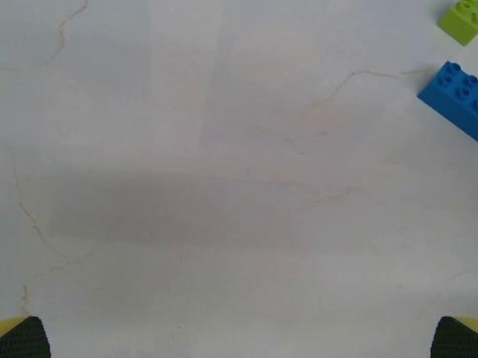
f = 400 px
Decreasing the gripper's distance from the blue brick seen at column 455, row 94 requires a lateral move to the right.
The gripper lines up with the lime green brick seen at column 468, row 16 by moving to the right.
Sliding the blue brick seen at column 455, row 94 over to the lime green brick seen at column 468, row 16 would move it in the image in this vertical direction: up.
